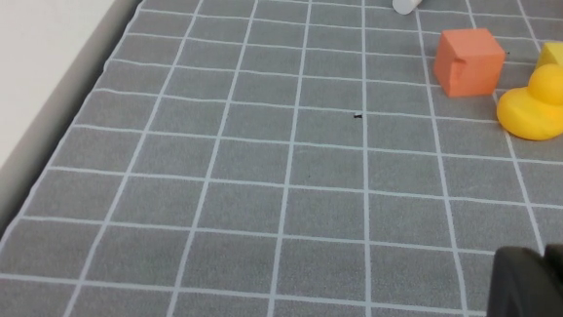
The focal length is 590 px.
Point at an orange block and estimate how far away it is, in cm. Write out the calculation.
Location: (470, 57)
Opposite edges: (434, 62), (503, 62)
Size in the image = 503 - 434 = 69 px
Real size ~ 5.1 cm
Distance from the camera = focal length * real size / size in the image = 590 * 5.1 / 69 = 43.6 cm
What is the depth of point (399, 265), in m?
0.32
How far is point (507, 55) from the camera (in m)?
0.49
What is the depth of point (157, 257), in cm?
32.3
